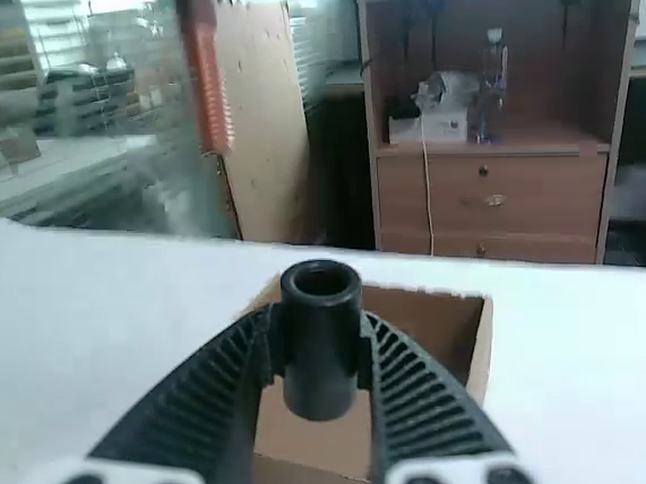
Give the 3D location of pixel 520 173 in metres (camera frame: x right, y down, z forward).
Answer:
(0.423, -0.146, 1.084)

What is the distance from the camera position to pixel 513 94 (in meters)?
1.250

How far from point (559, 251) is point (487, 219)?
0.561 feet

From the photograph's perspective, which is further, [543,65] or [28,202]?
[543,65]

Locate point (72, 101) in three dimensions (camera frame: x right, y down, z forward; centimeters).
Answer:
(-44.3, -25.0, 92.3)

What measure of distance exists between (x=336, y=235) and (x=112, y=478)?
1.654m

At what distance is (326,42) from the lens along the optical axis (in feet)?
5.401

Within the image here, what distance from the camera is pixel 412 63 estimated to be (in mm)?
1266

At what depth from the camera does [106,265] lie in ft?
1.798

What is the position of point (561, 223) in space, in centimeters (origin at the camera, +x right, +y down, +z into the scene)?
(51.8, -4.0, 109.7)

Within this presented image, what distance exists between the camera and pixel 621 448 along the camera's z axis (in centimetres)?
26.5

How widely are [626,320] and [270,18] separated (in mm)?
1138

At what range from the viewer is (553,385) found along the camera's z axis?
1.026 feet

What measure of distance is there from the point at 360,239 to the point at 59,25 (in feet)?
4.171

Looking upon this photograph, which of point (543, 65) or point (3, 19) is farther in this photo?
point (543, 65)

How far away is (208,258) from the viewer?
536mm

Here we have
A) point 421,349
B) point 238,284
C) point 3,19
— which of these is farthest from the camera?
point 3,19

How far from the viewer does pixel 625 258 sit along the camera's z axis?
1666 millimetres

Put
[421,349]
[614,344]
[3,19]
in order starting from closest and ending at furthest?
1. [421,349]
2. [614,344]
3. [3,19]

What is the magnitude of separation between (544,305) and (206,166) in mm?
968

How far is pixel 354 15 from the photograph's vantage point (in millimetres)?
1858

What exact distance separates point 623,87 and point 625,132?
2.435ft

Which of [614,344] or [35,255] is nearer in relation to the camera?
[614,344]
